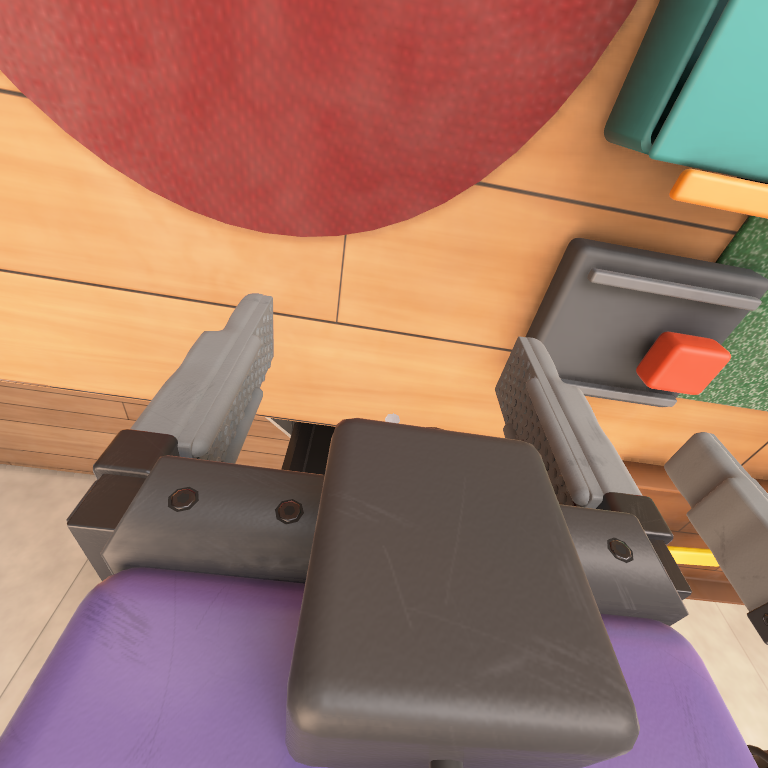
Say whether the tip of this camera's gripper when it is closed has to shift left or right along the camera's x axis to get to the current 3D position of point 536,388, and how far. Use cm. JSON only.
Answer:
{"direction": "right", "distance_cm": 4.7}

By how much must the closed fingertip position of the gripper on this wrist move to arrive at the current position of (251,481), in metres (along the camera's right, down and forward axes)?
(-0.027, 0.033, -0.087)

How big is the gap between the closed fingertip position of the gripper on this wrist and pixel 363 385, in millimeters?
205

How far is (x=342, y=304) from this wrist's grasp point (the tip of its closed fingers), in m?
0.163

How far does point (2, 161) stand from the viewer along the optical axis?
0.825 feet

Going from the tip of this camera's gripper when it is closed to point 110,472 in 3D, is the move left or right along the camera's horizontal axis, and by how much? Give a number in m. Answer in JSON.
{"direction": "left", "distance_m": 0.058}

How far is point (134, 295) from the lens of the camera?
1.013ft

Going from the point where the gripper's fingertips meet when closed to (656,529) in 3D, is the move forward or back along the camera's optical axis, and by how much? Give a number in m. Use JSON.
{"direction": "back", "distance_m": 0.070}

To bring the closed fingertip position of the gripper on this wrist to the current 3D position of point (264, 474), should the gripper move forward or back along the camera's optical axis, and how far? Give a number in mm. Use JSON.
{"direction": "back", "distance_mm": 86}

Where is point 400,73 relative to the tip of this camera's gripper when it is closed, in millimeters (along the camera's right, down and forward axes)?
(6, -156, 56)

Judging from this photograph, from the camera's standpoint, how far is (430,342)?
329 millimetres

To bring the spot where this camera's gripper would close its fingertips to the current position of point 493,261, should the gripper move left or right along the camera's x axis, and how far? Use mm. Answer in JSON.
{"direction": "right", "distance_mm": 77}

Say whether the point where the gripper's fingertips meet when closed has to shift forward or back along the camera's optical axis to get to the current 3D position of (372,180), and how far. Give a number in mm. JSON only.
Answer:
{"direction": "forward", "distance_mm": 90}

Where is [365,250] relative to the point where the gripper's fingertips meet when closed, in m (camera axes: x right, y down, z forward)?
(-0.017, -0.081, 0.124)

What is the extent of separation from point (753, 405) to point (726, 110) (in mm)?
294

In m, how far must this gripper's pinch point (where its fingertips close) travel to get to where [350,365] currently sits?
0.192

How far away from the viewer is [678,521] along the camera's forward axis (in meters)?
0.477

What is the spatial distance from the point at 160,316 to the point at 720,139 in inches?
14.77

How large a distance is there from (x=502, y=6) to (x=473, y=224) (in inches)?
4.26

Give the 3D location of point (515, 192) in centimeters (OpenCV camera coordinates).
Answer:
(8.6, -12.6, 25.5)
